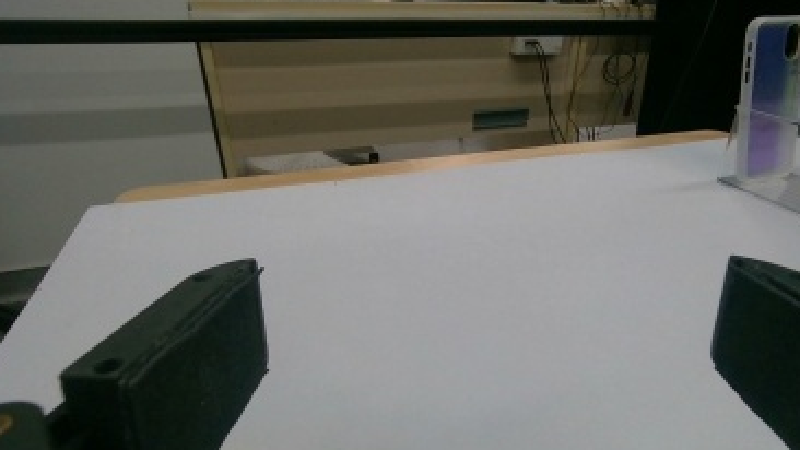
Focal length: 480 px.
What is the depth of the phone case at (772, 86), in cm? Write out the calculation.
Real size ≈ 14.4 cm
Edge pixels: (761, 178), (781, 15)
Size in pixels = √((781 − 761)² + (178 − 15)²) = 164 px
Distance = focal length × real size / size in pixels = 480 × 14.4 / 164 = 42.1 cm
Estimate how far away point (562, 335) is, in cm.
25.6
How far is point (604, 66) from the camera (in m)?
1.701
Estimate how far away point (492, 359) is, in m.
0.239
